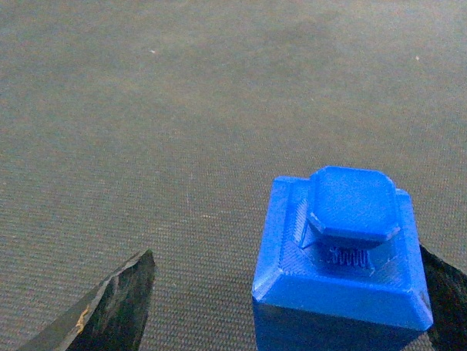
How far is the blue bin displaced sideways from the gripper fingers, in centimeters? Return JSON. Use signs: + is right.
Answer: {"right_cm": 1.1}
